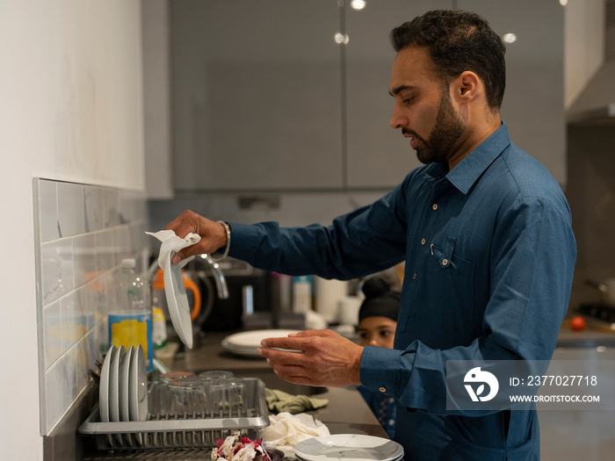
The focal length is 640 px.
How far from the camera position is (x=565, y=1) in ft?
8.33

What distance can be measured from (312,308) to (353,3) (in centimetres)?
127

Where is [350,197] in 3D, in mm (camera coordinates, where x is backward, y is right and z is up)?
(-2914, 193, 152)

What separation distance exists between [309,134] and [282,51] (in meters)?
0.34

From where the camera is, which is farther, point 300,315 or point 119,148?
point 300,315

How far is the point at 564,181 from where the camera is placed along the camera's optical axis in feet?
8.38

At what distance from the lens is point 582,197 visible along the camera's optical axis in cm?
296

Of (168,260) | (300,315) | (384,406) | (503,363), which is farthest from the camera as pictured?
(300,315)

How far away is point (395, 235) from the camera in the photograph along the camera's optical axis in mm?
1532

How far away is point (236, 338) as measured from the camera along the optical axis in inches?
85.0

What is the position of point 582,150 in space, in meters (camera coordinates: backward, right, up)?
(-2.94, 1.26, 0.37)

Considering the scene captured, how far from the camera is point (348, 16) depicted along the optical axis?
98.3 inches

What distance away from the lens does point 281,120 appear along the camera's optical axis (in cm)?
248

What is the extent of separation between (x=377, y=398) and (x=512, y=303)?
98 centimetres

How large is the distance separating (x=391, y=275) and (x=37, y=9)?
129 cm

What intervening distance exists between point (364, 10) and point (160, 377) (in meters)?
1.68

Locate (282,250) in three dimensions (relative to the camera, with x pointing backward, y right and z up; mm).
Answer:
(-1542, -60, -49)

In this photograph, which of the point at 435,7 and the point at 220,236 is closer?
the point at 220,236

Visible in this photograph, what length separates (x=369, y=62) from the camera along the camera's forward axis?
2.50 m

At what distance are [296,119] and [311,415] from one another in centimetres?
138

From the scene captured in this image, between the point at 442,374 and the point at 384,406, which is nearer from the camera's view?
the point at 442,374

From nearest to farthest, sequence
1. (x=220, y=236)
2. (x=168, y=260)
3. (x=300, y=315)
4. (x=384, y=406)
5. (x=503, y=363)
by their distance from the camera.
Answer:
(x=503, y=363)
(x=168, y=260)
(x=220, y=236)
(x=384, y=406)
(x=300, y=315)

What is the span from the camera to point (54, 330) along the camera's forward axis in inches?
41.7
